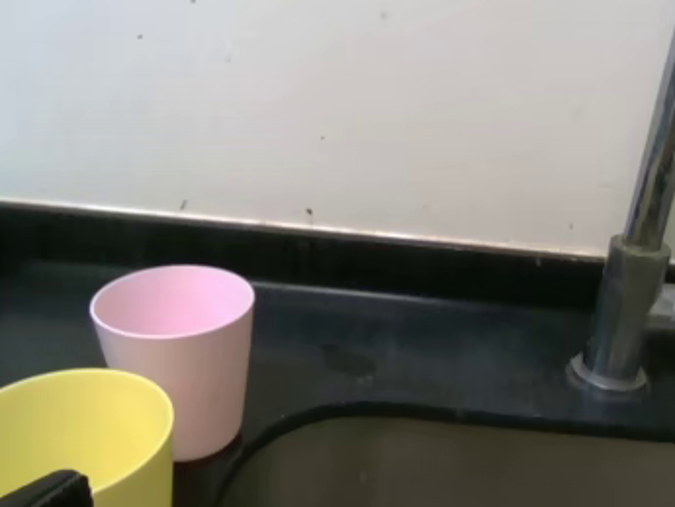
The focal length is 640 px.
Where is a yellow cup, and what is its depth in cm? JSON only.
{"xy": [83, 419], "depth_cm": 26.3}
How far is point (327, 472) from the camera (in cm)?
38.2
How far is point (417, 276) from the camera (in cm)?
49.6
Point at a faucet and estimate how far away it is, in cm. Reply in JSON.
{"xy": [644, 306], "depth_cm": 39.1}
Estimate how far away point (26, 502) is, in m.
0.084
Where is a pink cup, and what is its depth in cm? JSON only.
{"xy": [169, 312], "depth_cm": 34.8}
